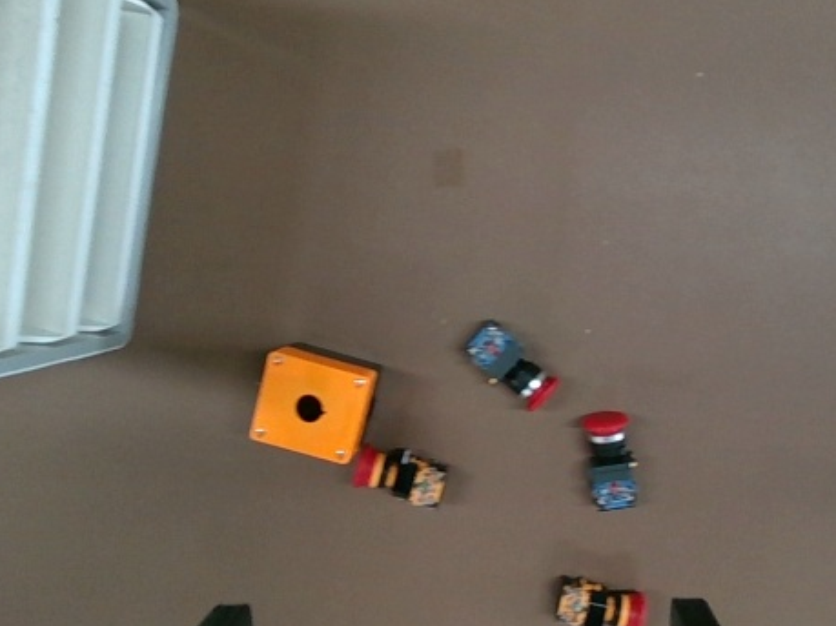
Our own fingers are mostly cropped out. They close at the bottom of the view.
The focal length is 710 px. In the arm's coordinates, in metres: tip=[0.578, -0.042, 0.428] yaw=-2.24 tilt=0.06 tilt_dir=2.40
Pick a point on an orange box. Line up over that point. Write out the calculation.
Orange box: at (316, 392)
Going straight down, the gripper lands at: (499, 352)
Gap right in the picture ≈ -0.140 m
Gap up in the picture ≈ -0.023 m
Picture right, in the arm's axes = (cos(yaw), sin(yaw)) = (cos(-2.24), sin(-2.24)) = (-0.620, -0.784)
Picture up, in the arm's axes = (-sin(yaw), cos(yaw)) = (0.784, -0.620)
Move = gap right · picture right + gap up · picture up = -0.140 · (-0.620, -0.784) + (-0.023) · (0.784, -0.620) = (0.069, 0.124) m
Target = tip + move = (0.578, -0.042) + (0.069, 0.124) = (0.647, 0.082) m
Length of the move = √(0.069² + 0.124²) = 0.142 m
Lined up to begin with (within 0.02 m)? 0.142 ≥ 0.02, so no
